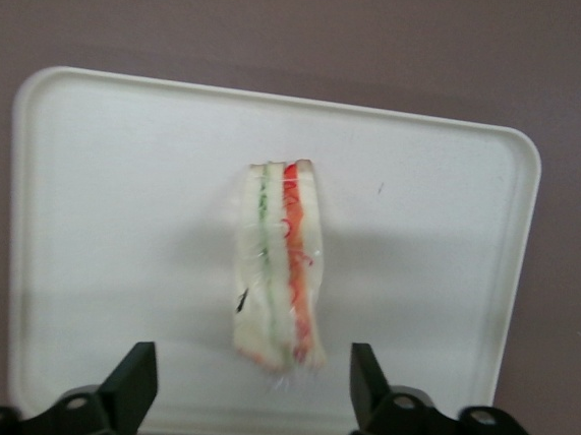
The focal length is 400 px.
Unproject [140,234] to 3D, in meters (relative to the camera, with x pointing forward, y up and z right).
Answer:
(0.287, -0.012, -0.110)

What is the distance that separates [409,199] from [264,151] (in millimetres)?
117

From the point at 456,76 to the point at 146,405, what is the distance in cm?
29.1

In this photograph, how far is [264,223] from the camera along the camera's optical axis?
276 millimetres

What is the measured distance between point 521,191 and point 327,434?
0.825ft

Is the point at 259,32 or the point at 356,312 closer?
the point at 259,32

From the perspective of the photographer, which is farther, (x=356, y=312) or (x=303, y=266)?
(x=356, y=312)

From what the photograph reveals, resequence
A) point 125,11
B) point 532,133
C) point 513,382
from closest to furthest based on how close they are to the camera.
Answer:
point 125,11
point 532,133
point 513,382

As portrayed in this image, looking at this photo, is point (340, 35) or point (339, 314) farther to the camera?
point (339, 314)

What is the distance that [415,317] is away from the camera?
31.6cm

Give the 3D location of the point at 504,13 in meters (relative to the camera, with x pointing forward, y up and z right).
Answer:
(0.294, 0.149, 0.157)

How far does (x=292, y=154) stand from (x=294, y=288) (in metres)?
0.10

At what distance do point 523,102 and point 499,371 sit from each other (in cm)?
22.0

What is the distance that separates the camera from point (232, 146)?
0.939 ft

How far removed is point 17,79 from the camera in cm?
26.9

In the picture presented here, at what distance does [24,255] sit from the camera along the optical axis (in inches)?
11.08

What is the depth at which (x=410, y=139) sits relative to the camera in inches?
11.74

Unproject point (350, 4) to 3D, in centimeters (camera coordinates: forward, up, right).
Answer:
(28.3, 15.1, 4.2)

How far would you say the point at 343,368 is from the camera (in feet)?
1.04

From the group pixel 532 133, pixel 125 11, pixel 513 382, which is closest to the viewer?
pixel 125 11

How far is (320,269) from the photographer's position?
0.29 meters

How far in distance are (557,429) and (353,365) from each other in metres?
0.32

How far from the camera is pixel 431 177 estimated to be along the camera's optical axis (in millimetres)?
303
